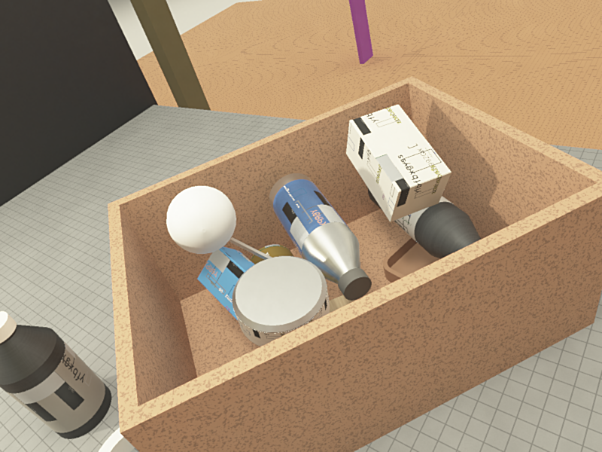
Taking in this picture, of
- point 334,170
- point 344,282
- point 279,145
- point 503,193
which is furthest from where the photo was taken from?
point 334,170

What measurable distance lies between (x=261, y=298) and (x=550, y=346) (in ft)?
0.932

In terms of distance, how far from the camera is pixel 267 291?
15.83 inches

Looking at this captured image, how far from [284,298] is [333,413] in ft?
0.329

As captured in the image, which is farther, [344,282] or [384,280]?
[384,280]

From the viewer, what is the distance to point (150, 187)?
1.733 feet

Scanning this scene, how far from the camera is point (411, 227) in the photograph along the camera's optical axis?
1.732ft

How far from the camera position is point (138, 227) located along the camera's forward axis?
21.21 inches

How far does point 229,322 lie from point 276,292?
190 mm

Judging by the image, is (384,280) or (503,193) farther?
(384,280)

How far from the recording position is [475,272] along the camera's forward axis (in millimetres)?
337

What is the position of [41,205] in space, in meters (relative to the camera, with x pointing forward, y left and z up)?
(0.949, 0.538, 0.043)

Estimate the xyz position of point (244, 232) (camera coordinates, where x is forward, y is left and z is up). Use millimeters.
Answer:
(597, 73, -8)

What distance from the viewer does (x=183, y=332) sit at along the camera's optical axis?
553mm

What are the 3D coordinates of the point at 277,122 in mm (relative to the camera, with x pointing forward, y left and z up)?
(966, 50, 218)

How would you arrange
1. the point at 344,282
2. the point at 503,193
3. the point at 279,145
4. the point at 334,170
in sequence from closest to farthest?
the point at 344,282 < the point at 503,193 < the point at 279,145 < the point at 334,170

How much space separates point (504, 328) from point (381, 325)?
0.134 metres

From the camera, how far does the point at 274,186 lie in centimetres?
54.6

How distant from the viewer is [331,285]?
0.572 metres

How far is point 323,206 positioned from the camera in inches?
19.60

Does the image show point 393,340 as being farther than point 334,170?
No

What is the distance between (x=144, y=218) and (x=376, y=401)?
1.080 ft

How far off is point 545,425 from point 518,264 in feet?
0.502
